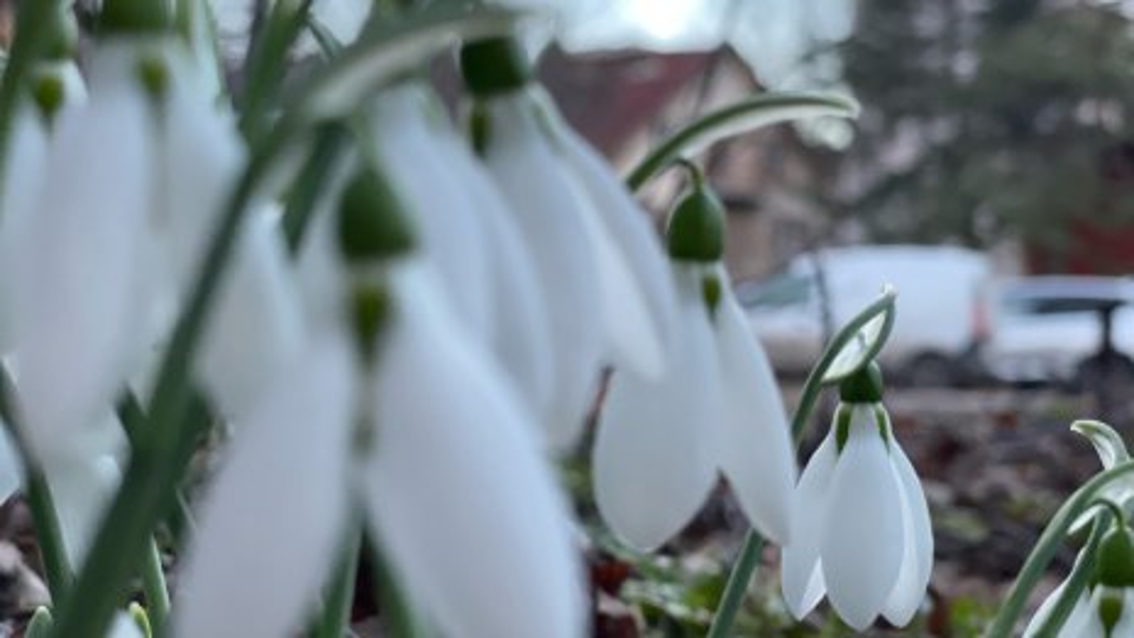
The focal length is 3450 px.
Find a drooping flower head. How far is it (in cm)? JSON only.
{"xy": [570, 235], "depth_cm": 26.5}
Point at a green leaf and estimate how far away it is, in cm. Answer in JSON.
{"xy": [736, 125], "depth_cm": 33.7}
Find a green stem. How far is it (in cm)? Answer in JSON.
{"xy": [160, 433], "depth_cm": 25.9}
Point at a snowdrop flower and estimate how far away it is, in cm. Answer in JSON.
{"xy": [113, 231], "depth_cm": 24.4}
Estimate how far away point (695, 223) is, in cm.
31.5
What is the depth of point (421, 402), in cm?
23.3
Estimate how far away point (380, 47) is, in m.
0.243
